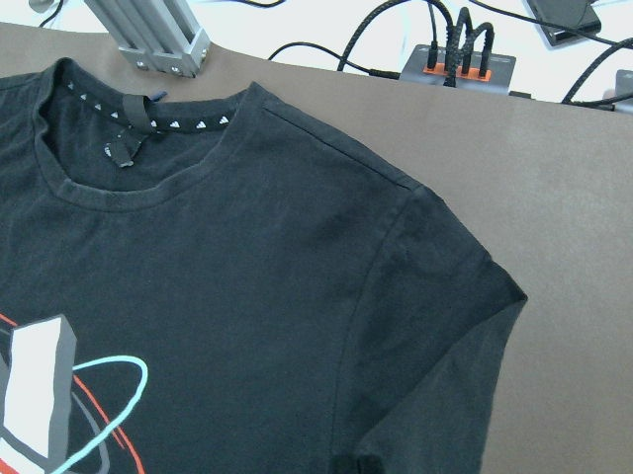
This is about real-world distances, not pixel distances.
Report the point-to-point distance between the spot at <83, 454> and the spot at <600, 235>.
330 mm.

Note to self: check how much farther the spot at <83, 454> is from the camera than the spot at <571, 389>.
36 mm.

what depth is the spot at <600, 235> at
261 mm.

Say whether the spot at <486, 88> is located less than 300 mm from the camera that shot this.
No.

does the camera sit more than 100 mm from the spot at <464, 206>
Yes.

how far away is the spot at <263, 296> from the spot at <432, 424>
120 mm.

